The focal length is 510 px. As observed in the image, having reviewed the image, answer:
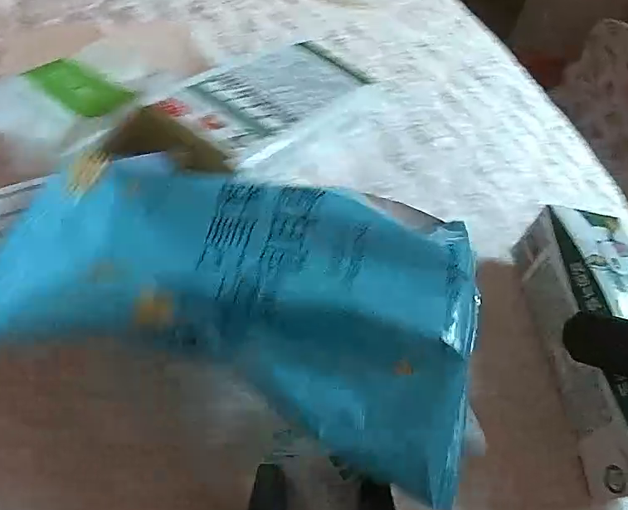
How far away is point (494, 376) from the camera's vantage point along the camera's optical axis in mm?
182

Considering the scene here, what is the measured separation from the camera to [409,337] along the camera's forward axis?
0.108 metres

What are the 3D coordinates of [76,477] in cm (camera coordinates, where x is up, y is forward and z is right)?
(-5.5, 11.3, -6.3)

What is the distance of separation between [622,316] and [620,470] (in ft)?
0.185

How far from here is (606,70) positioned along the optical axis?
0.854 metres

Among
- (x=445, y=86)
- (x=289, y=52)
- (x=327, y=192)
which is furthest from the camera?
(x=445, y=86)

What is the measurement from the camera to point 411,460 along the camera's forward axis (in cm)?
10.1

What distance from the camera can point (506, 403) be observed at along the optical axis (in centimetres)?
17.6

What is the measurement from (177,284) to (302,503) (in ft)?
0.229

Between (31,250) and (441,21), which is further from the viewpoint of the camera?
(441,21)

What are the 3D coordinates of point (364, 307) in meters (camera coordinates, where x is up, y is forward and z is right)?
(-0.011, 0.110, 0.011)

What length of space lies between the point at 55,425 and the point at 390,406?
0.089m

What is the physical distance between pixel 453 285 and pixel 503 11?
1630 mm

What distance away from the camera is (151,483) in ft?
0.391

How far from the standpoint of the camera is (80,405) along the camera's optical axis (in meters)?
0.126

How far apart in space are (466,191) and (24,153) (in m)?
0.201

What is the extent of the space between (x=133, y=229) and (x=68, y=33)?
189 millimetres

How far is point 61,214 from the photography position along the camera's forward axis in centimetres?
11.7

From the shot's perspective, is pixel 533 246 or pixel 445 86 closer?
pixel 533 246

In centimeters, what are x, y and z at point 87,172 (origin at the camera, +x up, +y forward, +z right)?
(2.4, 12.8, -6.0)

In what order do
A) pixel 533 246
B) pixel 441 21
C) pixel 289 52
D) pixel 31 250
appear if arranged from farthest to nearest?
1. pixel 441 21
2. pixel 289 52
3. pixel 533 246
4. pixel 31 250

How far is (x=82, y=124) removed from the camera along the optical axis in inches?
6.69
